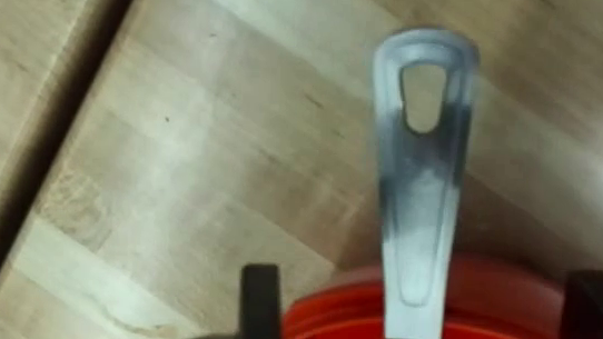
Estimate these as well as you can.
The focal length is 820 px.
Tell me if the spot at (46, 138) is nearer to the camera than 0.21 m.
No
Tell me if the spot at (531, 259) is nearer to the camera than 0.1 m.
No
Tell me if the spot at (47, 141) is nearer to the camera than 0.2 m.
No
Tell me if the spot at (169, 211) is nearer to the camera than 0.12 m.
No
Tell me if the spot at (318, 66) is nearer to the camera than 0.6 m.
Yes
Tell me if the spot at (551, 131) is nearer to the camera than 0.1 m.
No
